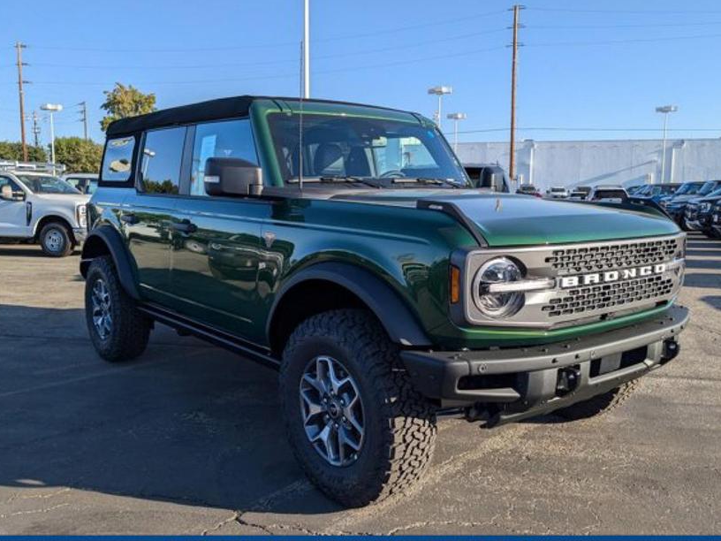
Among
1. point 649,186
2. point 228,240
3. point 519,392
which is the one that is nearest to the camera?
point 519,392

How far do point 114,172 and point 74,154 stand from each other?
62885 mm

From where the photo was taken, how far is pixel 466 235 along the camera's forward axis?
109 inches

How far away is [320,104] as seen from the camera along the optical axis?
433 cm

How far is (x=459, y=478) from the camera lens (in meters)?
3.58

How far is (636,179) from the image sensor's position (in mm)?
53590

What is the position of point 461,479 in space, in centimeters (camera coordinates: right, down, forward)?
(55, 113, 357)

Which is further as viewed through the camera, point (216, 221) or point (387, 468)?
point (216, 221)

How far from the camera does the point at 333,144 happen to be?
4120 mm

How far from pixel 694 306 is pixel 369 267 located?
23.6ft

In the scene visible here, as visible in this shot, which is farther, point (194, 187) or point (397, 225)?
point (194, 187)

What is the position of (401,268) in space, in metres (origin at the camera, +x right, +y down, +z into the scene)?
(0.18, -0.01, 2.92)

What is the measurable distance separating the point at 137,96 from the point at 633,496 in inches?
1860

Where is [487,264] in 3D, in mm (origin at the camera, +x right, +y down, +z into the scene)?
(521, -24, 2721)

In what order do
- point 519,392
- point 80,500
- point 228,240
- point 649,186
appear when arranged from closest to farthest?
point 519,392
point 80,500
point 228,240
point 649,186

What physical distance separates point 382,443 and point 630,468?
165cm

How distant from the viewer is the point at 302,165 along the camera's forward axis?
3.85 metres

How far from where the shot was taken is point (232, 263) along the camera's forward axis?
13.0ft

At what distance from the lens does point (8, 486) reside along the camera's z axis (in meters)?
3.47

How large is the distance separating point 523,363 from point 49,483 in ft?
8.46

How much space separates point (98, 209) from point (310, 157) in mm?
2845

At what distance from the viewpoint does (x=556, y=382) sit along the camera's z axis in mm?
2825

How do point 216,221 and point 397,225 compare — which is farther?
point 216,221
